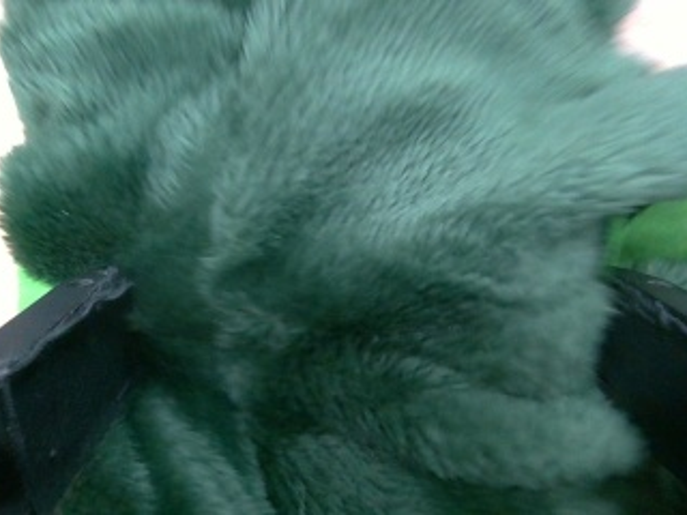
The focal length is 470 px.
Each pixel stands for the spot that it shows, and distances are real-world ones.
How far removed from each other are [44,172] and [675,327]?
108 mm

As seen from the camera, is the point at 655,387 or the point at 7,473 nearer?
the point at 7,473

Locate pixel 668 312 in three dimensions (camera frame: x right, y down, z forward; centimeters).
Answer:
(5.1, 0.9, 7.6)

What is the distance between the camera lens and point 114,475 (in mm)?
78

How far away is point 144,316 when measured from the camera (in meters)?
0.082

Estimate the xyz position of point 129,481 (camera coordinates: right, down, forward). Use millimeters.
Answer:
(-37, 39, 79)

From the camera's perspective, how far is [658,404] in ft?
0.256

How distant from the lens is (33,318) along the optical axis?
0.218 ft

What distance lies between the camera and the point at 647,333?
3.11 inches

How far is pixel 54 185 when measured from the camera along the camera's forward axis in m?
0.080

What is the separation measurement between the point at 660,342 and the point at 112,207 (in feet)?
0.315

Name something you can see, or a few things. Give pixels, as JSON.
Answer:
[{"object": "fur", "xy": [348, 267]}]

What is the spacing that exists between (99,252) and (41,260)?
0.011m

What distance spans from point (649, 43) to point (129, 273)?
13.5cm

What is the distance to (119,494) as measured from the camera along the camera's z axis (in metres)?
0.078

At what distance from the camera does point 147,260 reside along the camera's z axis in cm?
8.2
